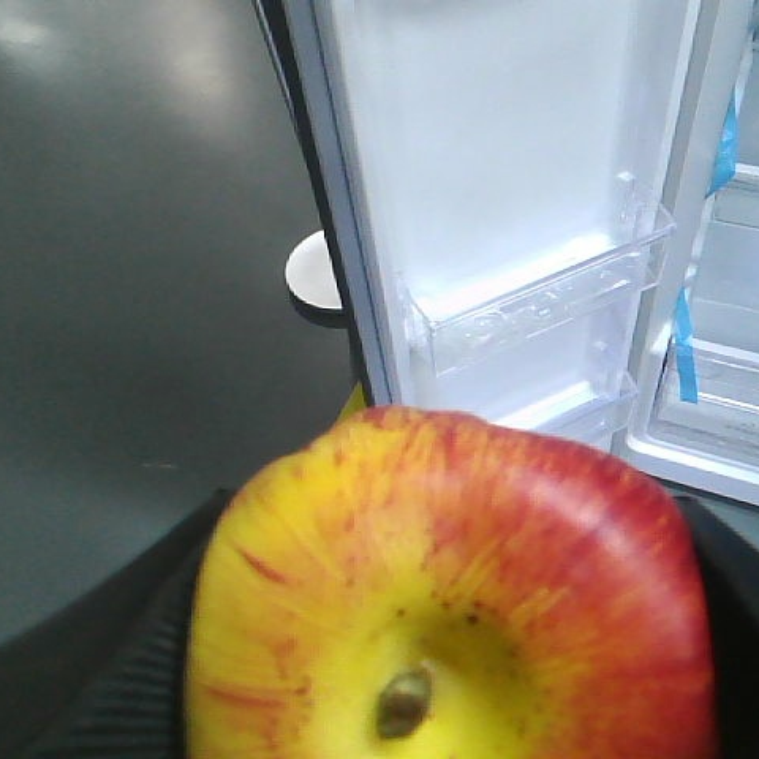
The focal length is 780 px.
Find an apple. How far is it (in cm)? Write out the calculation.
Location: (432, 585)
Opposite edges: (198, 582), (699, 582)
Size in the image = 699 − 198 = 501 px
Physical size ≈ 5.7 cm
Distance from the camera = focal length × physical size ÷ size in the image = 780 × 5.7 ÷ 501 = 8.9 cm
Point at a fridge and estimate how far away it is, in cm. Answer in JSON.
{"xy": [645, 230], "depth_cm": 80.9}
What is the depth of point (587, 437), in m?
1.074
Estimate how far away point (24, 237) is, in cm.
200.1
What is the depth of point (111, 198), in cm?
208.6
